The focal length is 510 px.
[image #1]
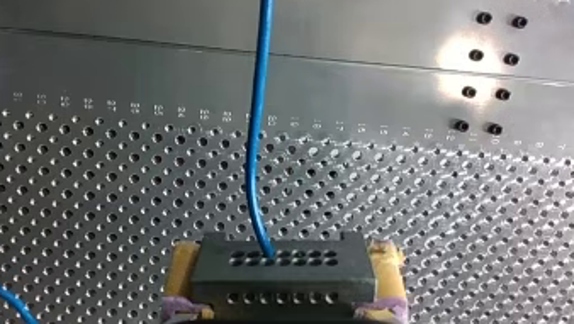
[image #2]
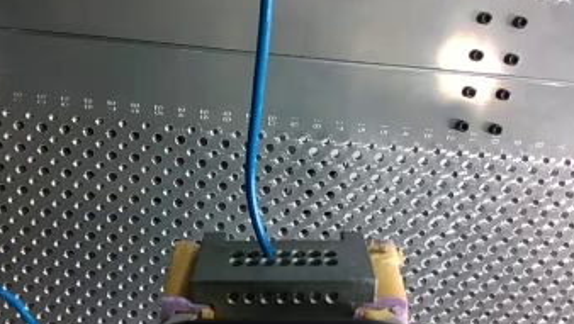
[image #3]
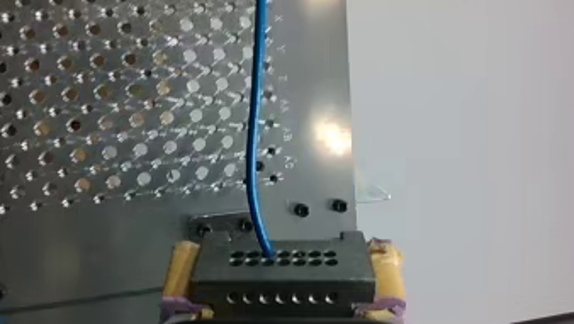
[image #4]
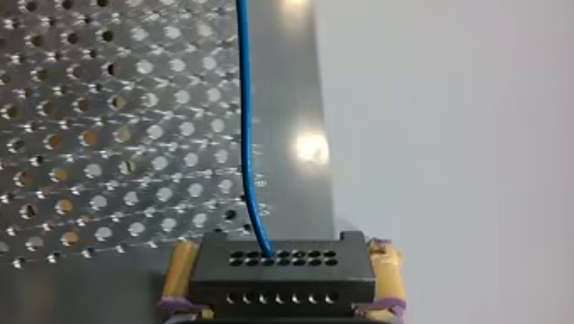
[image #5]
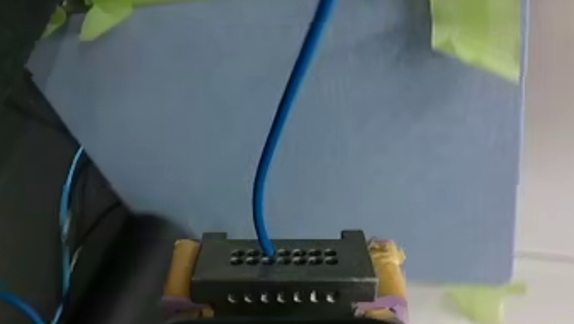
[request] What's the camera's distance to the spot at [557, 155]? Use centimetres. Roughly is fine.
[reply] About 58 centimetres
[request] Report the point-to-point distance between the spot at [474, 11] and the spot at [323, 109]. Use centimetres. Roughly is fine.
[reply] About 20 centimetres
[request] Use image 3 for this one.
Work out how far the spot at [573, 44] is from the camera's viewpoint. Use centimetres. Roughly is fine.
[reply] About 42 centimetres
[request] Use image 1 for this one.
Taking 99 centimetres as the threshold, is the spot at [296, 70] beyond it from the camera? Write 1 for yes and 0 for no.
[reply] 0
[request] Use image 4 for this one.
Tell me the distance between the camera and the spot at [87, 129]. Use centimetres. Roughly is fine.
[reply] About 31 centimetres
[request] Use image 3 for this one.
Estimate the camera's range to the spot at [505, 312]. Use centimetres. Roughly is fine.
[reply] About 43 centimetres
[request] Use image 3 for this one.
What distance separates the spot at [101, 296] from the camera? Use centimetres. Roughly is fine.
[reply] About 35 centimetres
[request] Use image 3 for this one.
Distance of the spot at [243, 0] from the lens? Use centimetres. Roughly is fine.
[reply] About 36 centimetres
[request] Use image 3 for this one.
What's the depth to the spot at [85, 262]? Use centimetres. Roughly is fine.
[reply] About 35 centimetres
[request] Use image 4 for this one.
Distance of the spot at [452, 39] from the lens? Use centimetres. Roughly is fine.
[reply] About 37 centimetres
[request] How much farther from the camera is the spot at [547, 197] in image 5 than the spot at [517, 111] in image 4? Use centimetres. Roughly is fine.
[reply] 25 centimetres
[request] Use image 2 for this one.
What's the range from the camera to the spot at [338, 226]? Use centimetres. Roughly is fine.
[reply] About 49 centimetres
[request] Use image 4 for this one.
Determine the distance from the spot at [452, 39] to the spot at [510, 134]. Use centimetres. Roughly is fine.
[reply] About 8 centimetres
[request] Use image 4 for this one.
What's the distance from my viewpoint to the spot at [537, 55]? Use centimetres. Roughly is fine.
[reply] About 39 centimetres
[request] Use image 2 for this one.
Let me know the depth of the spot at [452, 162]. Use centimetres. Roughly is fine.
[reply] About 47 centimetres
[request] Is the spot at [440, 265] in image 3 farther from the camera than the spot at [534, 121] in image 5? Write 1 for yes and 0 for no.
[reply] 0
